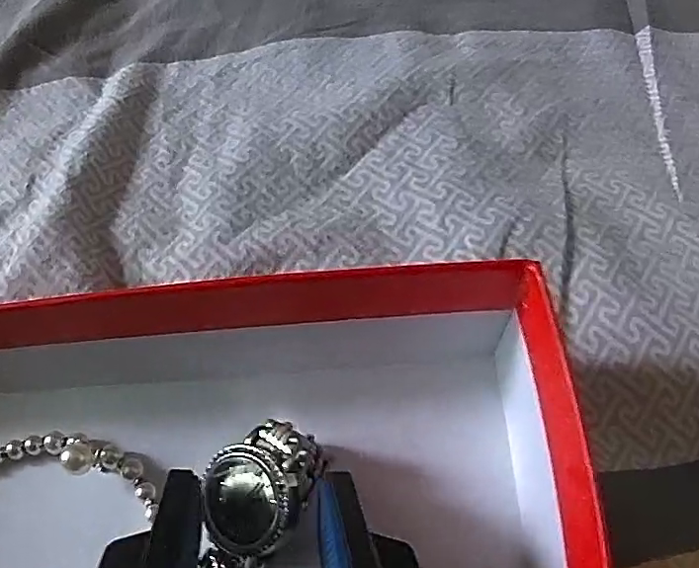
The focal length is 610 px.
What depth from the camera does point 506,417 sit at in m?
0.135

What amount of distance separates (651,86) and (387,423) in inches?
6.92

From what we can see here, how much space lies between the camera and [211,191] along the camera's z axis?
0.184 metres

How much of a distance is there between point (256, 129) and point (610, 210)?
0.117 meters

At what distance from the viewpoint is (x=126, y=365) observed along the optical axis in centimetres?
13.4

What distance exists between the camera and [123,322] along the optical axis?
122 mm

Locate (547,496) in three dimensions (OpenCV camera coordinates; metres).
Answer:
(0.040, 0.040, 0.110)

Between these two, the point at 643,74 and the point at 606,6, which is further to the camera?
the point at 606,6

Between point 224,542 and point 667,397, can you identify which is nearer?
point 224,542

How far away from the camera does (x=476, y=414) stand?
13.6 centimetres

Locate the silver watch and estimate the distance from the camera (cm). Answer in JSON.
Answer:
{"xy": [245, 501], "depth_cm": 11.7}

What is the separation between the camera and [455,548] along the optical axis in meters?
0.121

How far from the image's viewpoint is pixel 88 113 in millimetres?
211

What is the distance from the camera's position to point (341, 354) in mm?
135

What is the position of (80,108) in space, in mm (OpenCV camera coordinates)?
(-102, -70, 213)

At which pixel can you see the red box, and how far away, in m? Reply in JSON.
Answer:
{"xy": [145, 303], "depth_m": 0.119}

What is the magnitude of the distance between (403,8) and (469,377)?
0.179m

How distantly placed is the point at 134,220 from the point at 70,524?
93 millimetres

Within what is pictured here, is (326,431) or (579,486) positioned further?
(326,431)
